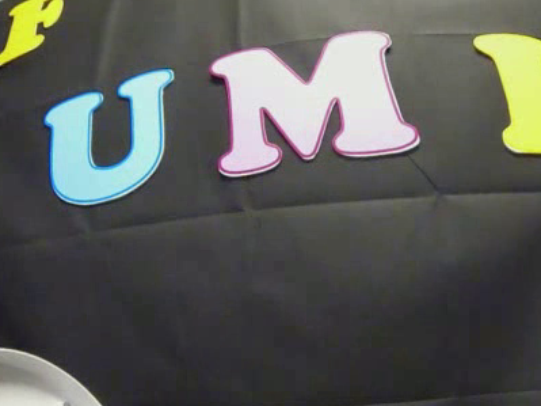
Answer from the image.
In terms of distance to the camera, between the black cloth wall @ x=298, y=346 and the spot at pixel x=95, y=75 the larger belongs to the spot at pixel x=95, y=75.
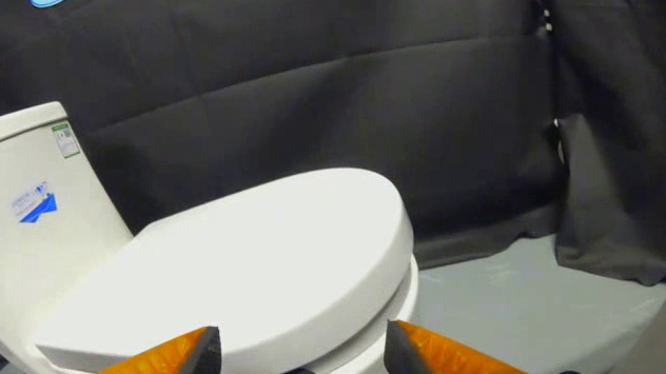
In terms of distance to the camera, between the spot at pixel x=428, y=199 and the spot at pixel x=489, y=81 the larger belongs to the spot at pixel x=428, y=199.
